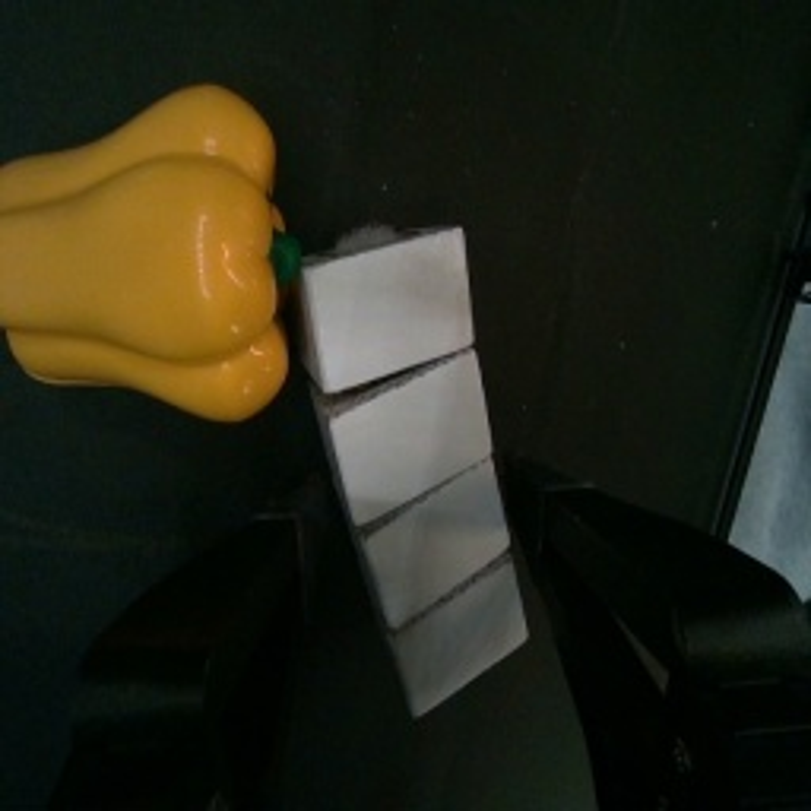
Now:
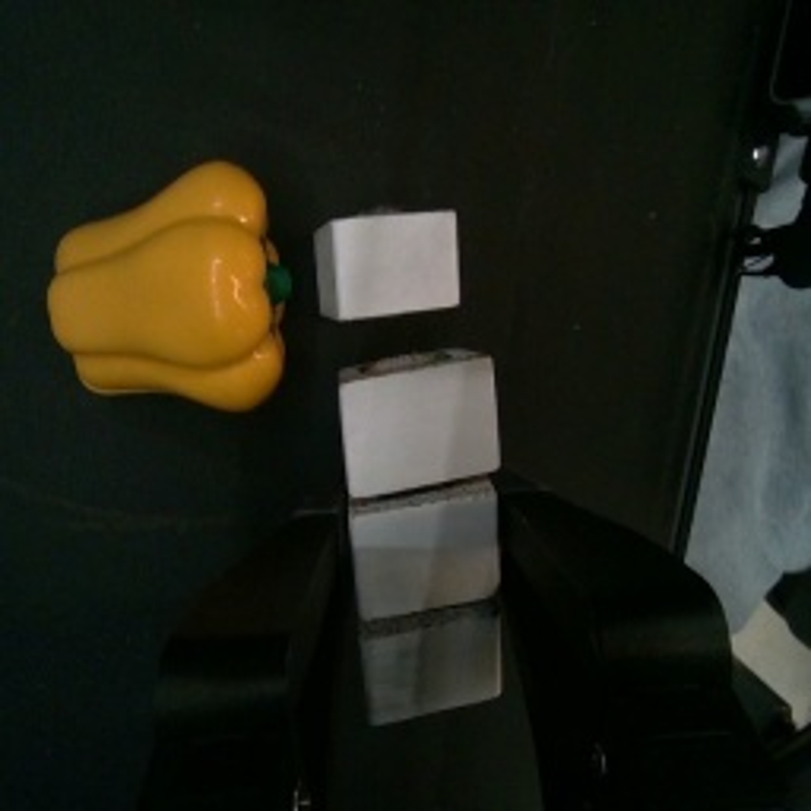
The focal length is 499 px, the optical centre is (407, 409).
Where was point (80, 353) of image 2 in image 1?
[17, 328]
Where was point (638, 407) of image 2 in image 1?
[682, 440]
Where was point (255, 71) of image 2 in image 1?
out of view
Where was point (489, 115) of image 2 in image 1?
[542, 83]
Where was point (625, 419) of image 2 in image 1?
[667, 453]
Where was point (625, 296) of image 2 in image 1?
[678, 313]
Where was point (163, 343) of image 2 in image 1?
[127, 324]
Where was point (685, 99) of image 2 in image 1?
[760, 92]
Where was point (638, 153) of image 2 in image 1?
[704, 149]
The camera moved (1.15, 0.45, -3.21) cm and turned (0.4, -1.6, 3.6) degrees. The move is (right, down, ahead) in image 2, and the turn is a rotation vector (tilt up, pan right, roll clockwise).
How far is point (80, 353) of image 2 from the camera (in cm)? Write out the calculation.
Match in image 1: (17, 328)
Lens distortion: small, but non-square pixels can throw off triangulation
Depth: about 13.9 cm
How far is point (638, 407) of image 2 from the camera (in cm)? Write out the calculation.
Match in image 1: (682, 440)
Lens distortion: small
Without the rotation = (682, 440) rotated by (-0.4, 1.6, -3.6) degrees = (702, 426)
Shift in x = 702 - 638 = 64 px
Pixels from centre = 702 - 407 = 295 px
Depth = (focal length * move right - pixels from centre * move ahead) / shift = (499 * 1.15 - 295 * (-3.21)) / 64 = (573.85 - (-946.95)) / 64 = 1520.8 / 64 = 23.8 cm
